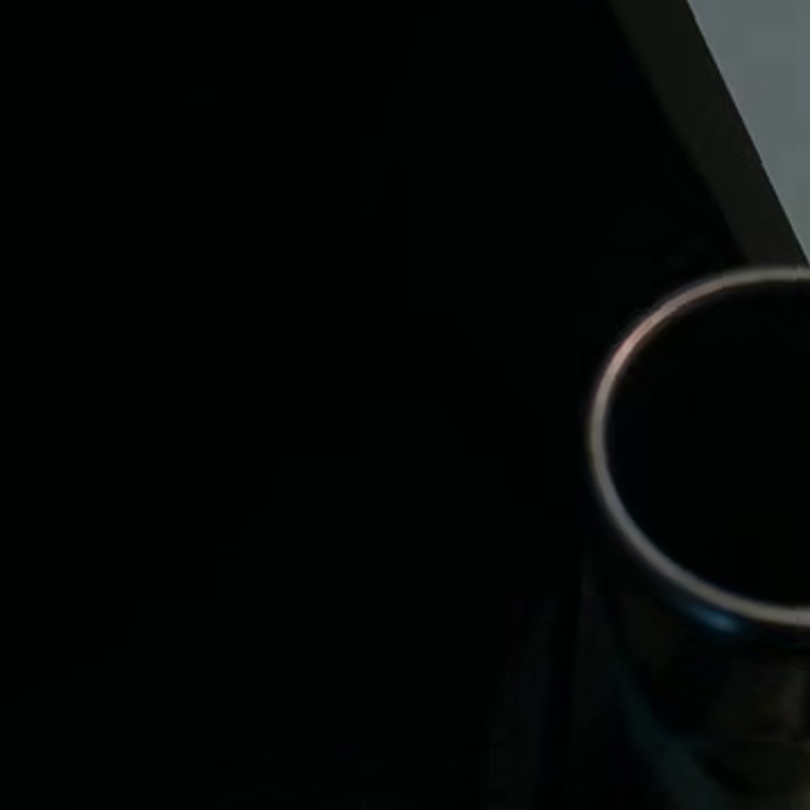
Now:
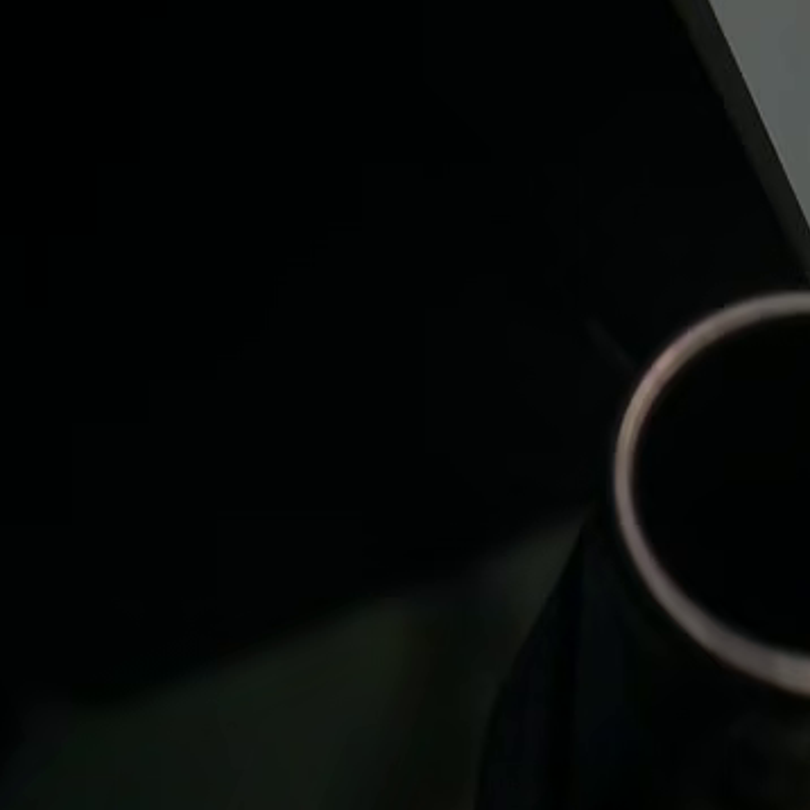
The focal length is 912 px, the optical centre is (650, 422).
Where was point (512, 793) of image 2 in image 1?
on the gripper
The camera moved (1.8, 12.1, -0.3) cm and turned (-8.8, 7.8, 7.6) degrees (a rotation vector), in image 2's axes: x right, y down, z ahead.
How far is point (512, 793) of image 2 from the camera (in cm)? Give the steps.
Same point in image 1: it moves with the camera, so can't triangulate
Depth by eye ≈ 6.8 cm
